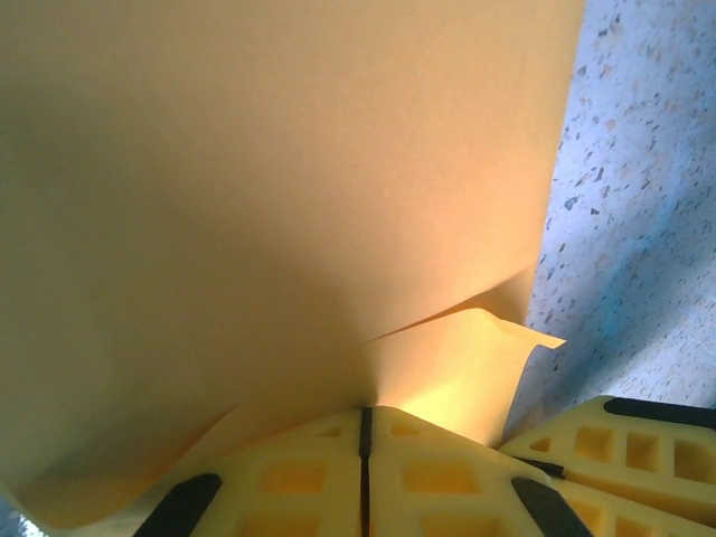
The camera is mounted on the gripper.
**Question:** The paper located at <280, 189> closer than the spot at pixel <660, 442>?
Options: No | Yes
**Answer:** Yes

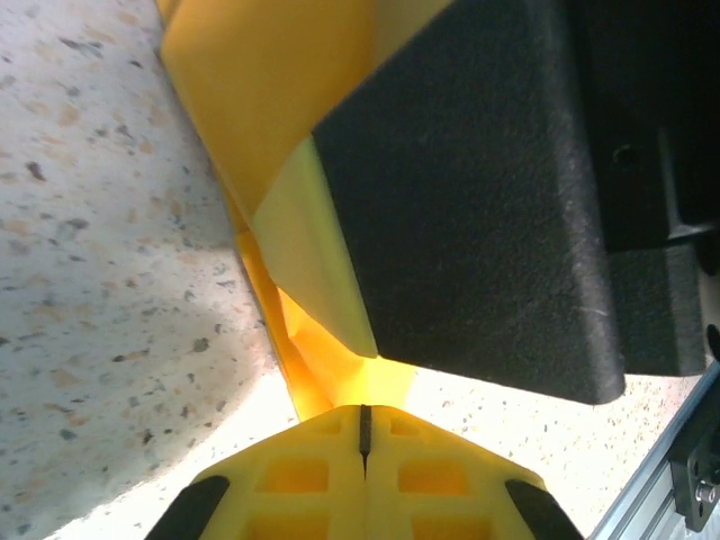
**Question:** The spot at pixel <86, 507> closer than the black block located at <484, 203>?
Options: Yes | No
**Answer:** No

